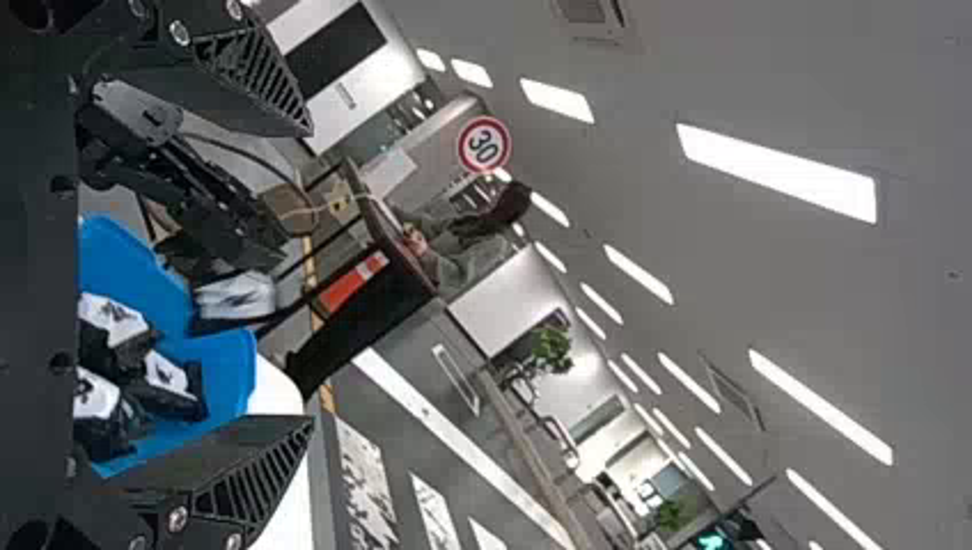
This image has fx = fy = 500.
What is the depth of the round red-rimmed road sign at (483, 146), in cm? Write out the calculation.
Actual size ≈ 44.4 cm
Endpoints: (483, 118), (483, 173)
Apparent size = 173 - 118 = 55 px
Distance from the camera = focal length × actual size / apparent size = 500 × 44.4 / 55 = 403.6 cm
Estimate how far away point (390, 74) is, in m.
7.27
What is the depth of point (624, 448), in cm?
753.7
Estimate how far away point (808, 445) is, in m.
4.38
